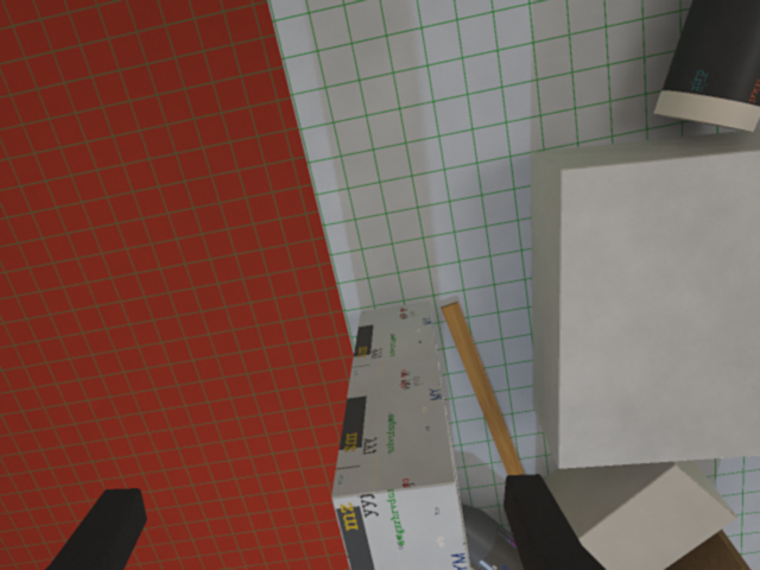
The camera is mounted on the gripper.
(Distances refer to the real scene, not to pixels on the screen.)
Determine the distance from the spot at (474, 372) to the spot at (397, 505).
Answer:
9.2 in.
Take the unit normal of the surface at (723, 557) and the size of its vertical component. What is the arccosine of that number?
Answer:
89 degrees.
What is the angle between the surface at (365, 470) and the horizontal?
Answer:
90 degrees.
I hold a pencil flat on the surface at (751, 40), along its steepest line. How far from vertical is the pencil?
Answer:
80 degrees.
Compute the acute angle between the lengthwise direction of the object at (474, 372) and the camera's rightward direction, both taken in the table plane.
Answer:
68 degrees.
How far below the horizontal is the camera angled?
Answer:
69 degrees.
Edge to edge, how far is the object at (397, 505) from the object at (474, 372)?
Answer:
0.3 in.
